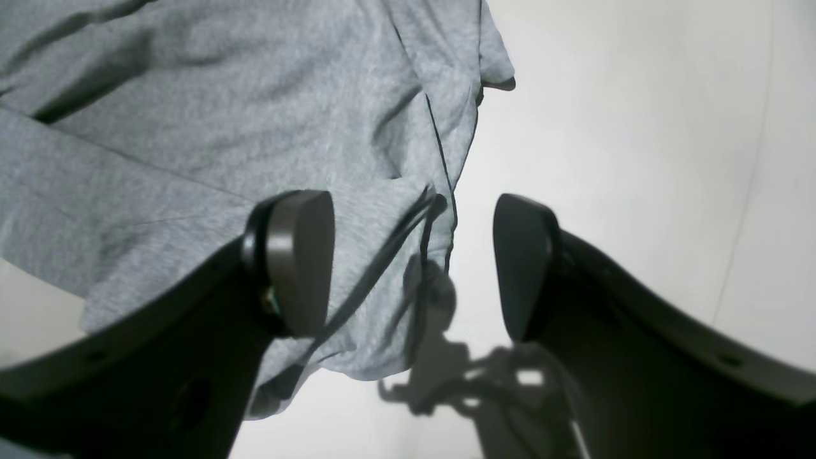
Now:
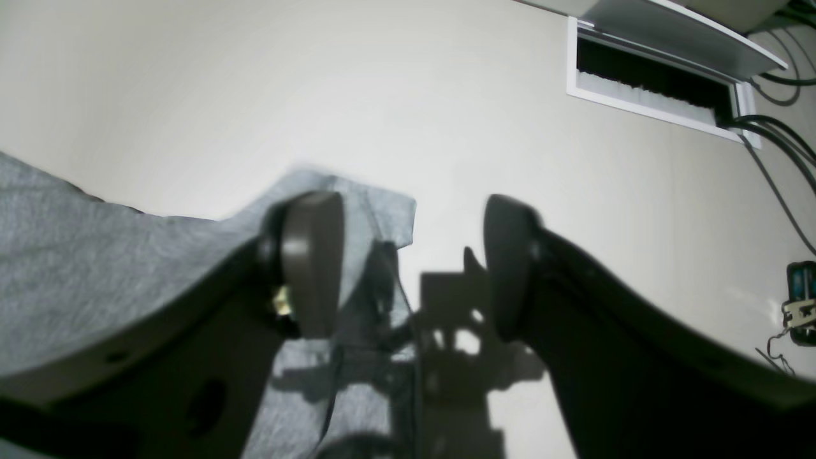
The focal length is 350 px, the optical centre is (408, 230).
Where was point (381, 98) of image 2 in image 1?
out of view
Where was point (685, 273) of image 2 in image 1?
[796, 62]
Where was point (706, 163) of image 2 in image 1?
out of view
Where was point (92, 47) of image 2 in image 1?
out of view
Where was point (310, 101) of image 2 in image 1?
out of view
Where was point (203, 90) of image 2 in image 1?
out of view
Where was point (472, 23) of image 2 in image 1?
out of view
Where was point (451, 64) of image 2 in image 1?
out of view
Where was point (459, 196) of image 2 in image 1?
out of view
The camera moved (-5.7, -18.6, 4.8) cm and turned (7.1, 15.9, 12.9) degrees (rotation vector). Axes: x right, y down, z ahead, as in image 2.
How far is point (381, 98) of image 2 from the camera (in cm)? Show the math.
Match in image 1: out of view, so can't triangulate
Estimated depth ≈ 27.6 cm
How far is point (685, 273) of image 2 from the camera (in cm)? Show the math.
Match in image 1: (796, 62)
Lens distortion: too large to triangulate
Estimated depth ≈ 30.3 cm
